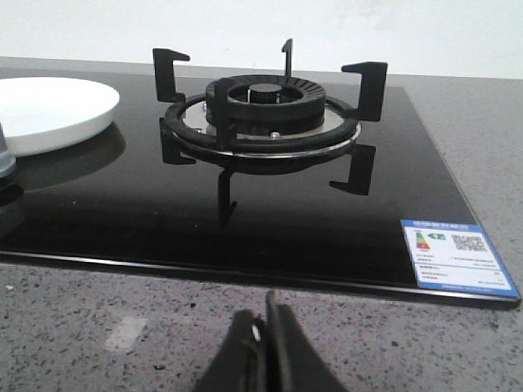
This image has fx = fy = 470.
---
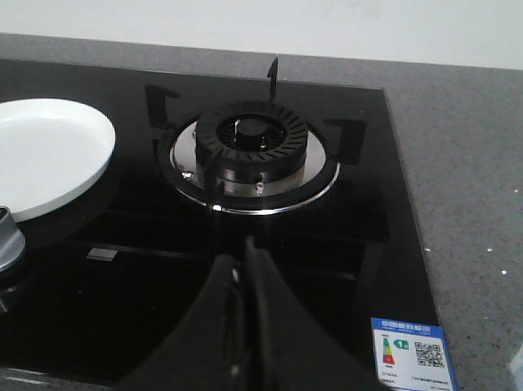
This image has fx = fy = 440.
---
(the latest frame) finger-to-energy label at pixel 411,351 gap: 21.6cm
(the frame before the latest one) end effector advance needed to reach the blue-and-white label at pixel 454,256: 13.1cm
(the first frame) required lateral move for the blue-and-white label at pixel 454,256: right
